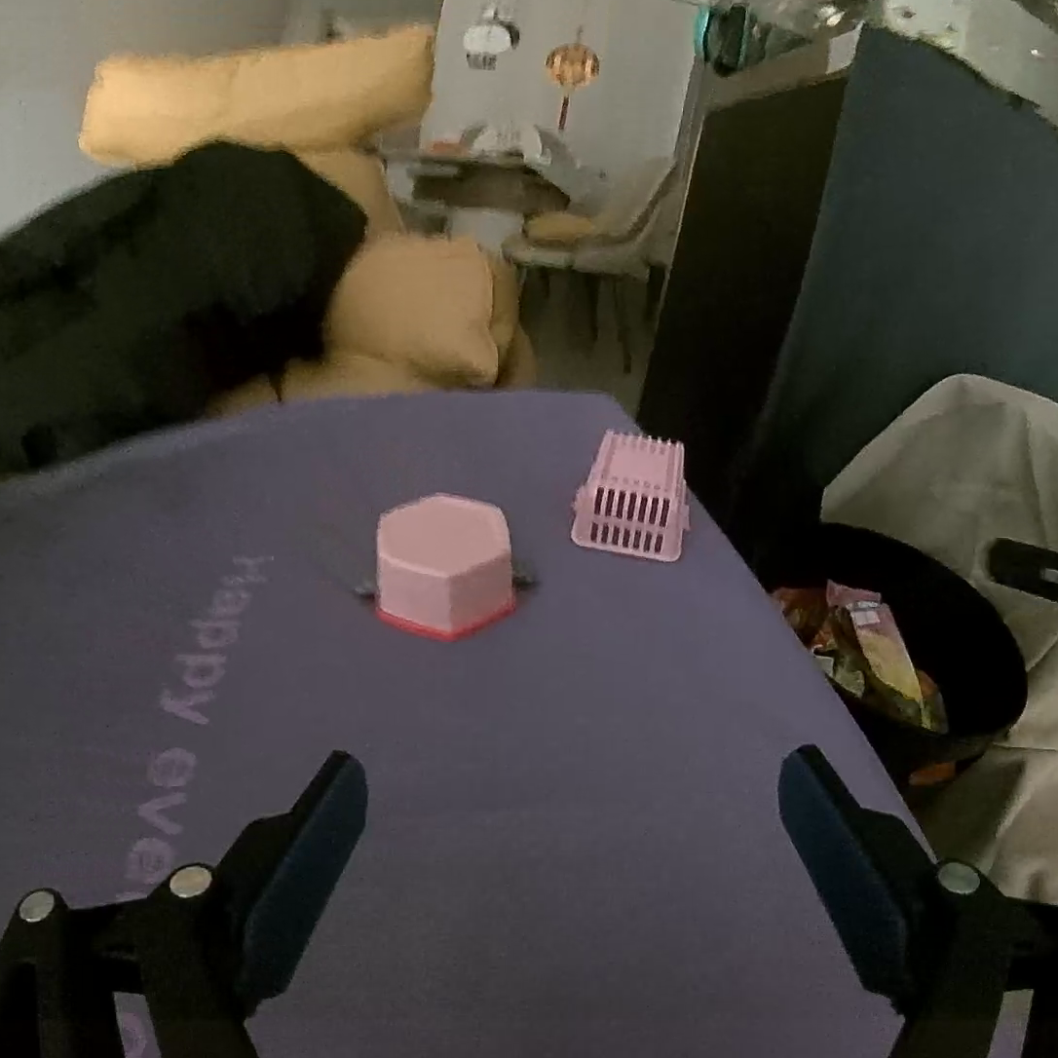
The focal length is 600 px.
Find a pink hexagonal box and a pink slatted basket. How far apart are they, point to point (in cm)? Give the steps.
Pink hexagonal box: pixel (445, 569), depth ≈ 24.0 cm
Pink slatted basket: pixel (635, 506), depth ≈ 30.1 cm
Offset in the image plane ≈ 9.1 cm
Depth offset = 30.1 − 24.0 = 6.1 cm
Straight-line distance = √(offset in the image plane² + depth offset²) = √(9.1² + 6.1²) = 11.0 cm
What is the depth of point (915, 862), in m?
0.071
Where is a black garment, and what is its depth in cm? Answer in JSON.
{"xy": [119, 306], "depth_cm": 38.3}
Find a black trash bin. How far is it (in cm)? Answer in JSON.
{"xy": [981, 666], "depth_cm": 36.1}
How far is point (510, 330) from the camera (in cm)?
53.5
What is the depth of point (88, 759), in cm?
17.8
